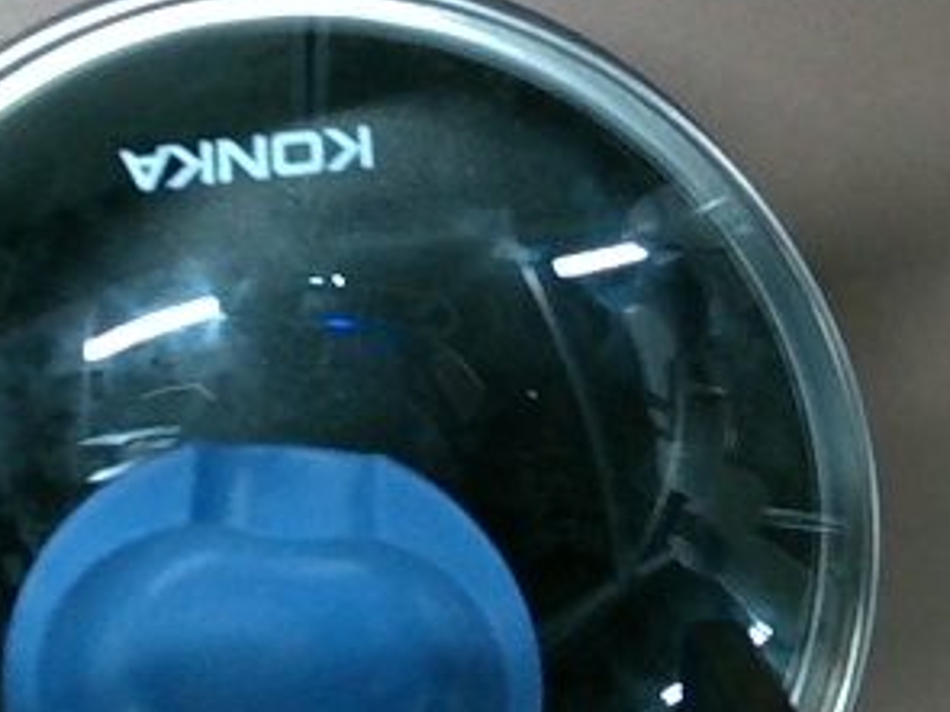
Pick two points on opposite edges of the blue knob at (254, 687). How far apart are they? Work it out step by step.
Physical size ≈ 6.0 cm
Edge pixels: (4, 687), (542, 687)
Size in pixels = 542 − 4 = 538 px
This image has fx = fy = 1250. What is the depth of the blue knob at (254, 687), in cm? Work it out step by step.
Depth = focal length × physical size ÷ size in pixels = 1250 × 6.0 ÷ 538 = 13.9 cm
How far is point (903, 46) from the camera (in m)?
0.265
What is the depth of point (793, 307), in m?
0.184
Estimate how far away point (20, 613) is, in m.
0.140
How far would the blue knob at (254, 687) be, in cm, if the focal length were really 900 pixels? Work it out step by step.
Depth = focal length × physical size ÷ size in pixels = 900 × 6.0 ÷ 538 = 10.0 cm
